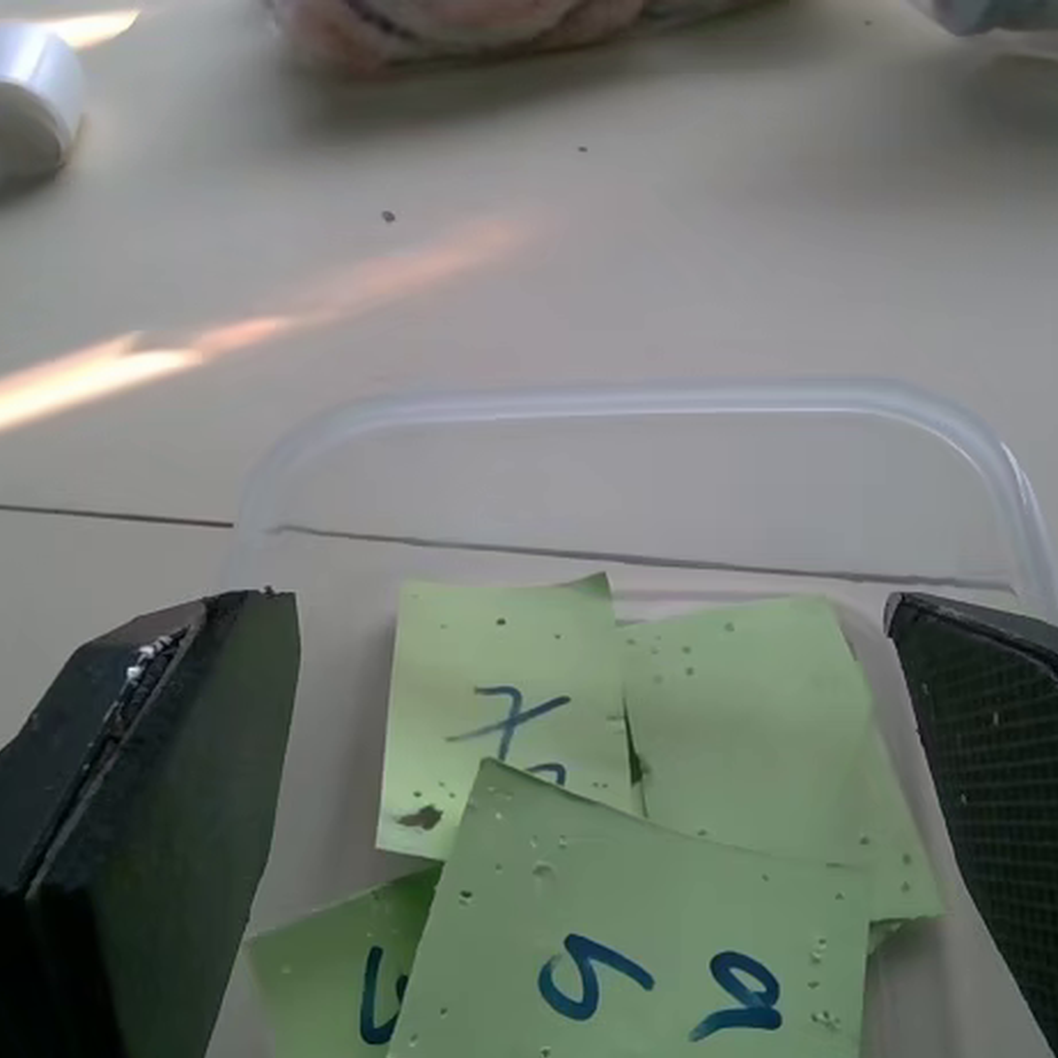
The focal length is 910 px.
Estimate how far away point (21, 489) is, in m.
0.256
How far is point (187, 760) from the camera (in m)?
0.068
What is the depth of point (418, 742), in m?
0.167
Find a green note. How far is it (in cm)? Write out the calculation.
Position in the image: (657, 930)
Opposite edges: (431, 908), (857, 1036)
Span in pixels = sqrt((857 - 431)**2 + (1036 - 908)**2) = 445 px
Real span ~ 6.1 cm
Depth = focal length * real span / span in pixels = 910 * 6.1 / 445 = 12.5 cm
